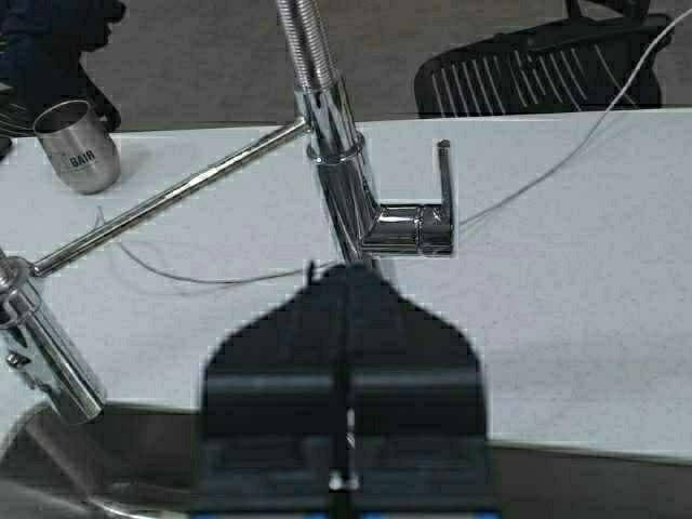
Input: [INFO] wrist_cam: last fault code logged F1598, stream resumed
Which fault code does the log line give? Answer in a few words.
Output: F1598
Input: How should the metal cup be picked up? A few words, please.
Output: Grip its sides gently, keeping it upright
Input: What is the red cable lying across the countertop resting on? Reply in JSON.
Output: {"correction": "the cable is whitish grey, not red", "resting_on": "a pale speckled countertop"}
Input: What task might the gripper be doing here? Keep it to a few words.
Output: Possibly reaching for the faucet
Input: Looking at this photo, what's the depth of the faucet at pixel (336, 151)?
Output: ~17.1 in
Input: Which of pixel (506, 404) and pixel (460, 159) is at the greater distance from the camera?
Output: pixel (460, 159)
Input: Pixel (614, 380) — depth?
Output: ~22.6 in
